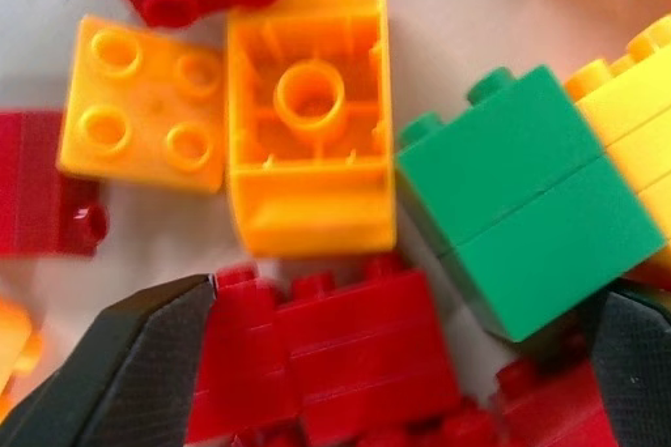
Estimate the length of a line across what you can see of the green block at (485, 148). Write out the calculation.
Physical size ≈ 1.8 cm
Endpoints: (464, 114), (521, 204)
Apparent size = √((521 - 464)² + (204 - 114)²) = 107 px
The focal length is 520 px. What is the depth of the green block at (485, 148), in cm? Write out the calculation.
Depth = focal length × physical size / apparent size = 520 × 1.8 / 107 = 8.7 cm
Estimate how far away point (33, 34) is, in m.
0.115
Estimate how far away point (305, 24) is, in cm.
9.4
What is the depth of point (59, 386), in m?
0.062
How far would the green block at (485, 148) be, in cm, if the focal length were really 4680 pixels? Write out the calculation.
Depth = focal length × physical size / apparent size = 4680 × 1.8 / 107 = 78.7 cm
